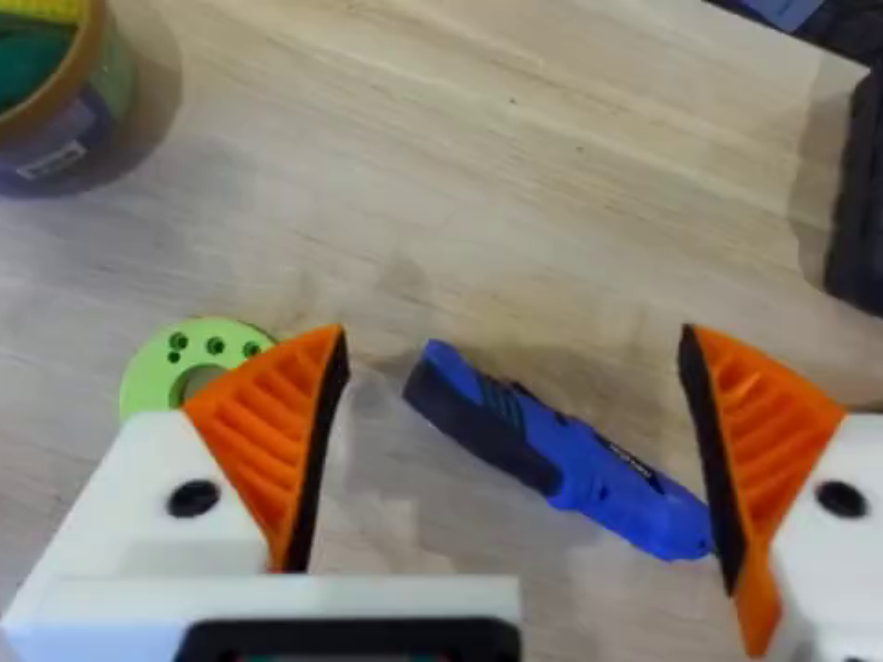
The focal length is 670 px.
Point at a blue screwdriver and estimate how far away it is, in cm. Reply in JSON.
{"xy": [558, 462], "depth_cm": 36.3}
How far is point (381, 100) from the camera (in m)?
0.422
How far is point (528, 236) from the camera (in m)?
0.427
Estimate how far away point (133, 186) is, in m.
0.388
